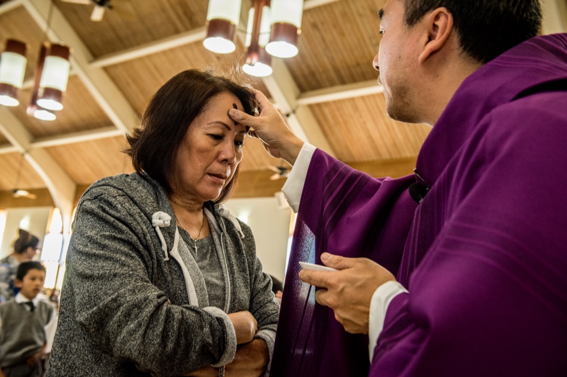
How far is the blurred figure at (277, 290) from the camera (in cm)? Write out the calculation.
Endpoints: (276, 278), (280, 305)
Real span ≈ 22.0 cm
Span in pixels = √((280 − 276)² + (305 − 278)²) = 27 px
Focal length ≈ 520 px
Distance = focal length × real span ÷ span in pixels = 520 × 22.0 ÷ 27 = 423.7 cm
